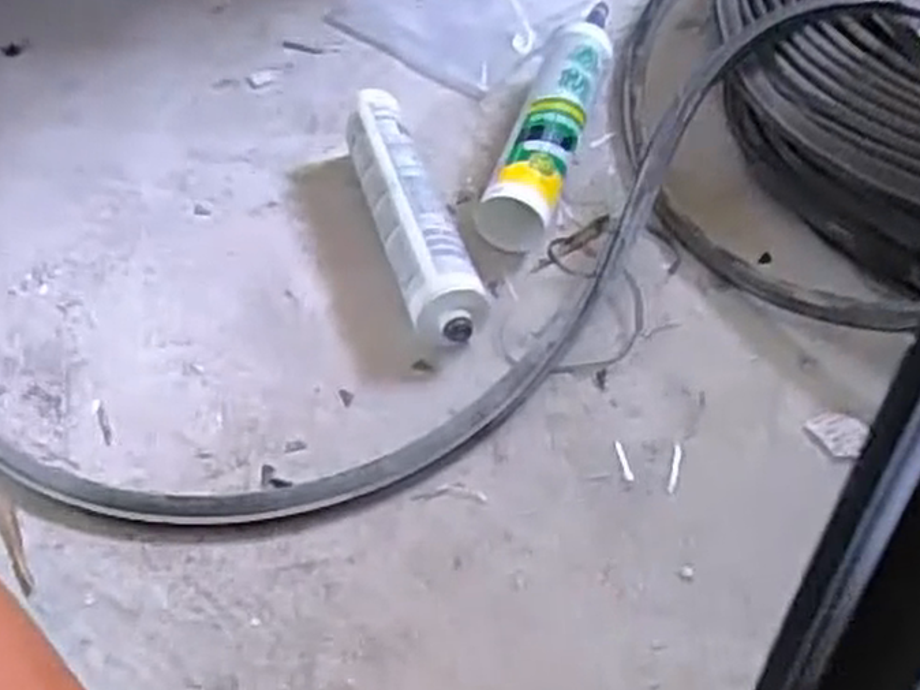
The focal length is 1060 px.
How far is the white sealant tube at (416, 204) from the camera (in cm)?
71.8
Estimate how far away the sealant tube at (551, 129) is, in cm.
79.3
